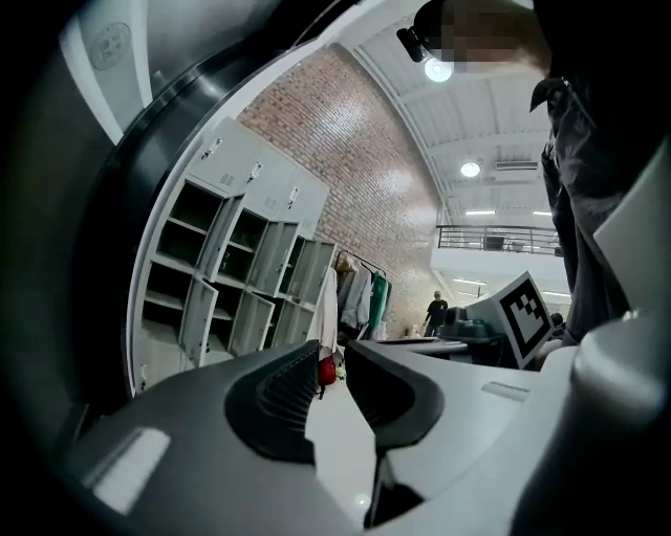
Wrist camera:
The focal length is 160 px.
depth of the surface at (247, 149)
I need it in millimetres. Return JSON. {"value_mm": 734}
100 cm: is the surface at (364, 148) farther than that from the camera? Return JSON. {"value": true}
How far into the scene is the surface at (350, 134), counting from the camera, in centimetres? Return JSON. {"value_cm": 170.8}
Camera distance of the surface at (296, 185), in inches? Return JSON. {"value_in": 39.0}
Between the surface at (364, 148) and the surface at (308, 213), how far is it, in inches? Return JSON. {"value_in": 63.8}
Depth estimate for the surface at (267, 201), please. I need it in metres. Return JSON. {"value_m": 0.882}
